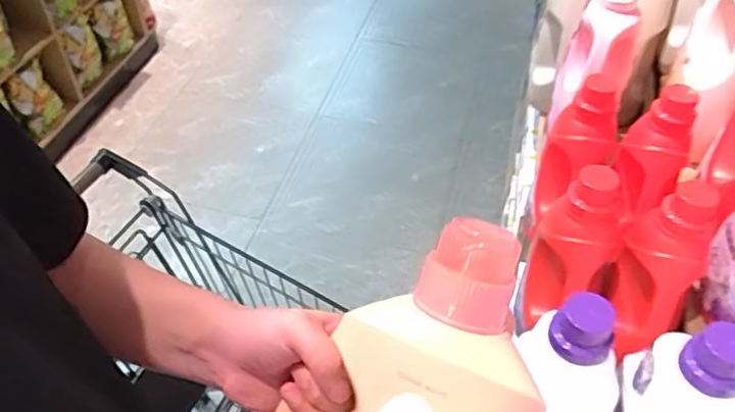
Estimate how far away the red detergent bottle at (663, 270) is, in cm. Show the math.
Edge pixels: (690, 180), (629, 353)
Real span ≈ 24.2 cm
Span in the image = √((690 - 629)² + (353 - 180)²) = 183 px
Focal length ≈ 610 px
Distance from the camera = focal length · real span / span in the image = 610 · 24.2 / 183 = 80.7 cm
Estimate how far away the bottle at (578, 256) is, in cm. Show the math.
Edge pixels: (620, 179), (522, 314)
Real span ≈ 22.9 cm
Span in the image = √((620 - 522)² + (314 - 179)²) = 167 px
Distance from the camera = focal length · real span / span in the image = 610 · 22.9 / 167 = 83.6 cm
